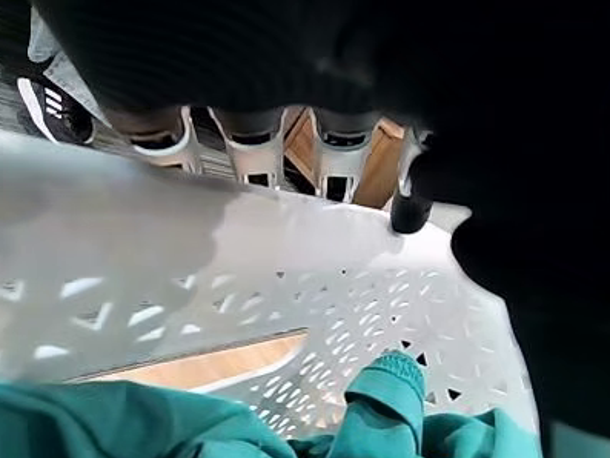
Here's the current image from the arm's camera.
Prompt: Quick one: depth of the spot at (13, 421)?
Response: 90 mm

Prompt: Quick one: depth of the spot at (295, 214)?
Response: 137 mm

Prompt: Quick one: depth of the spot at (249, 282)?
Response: 138 mm

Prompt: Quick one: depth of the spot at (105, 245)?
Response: 94 mm

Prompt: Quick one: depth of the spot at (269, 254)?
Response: 139 mm

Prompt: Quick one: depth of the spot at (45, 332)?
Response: 92 mm

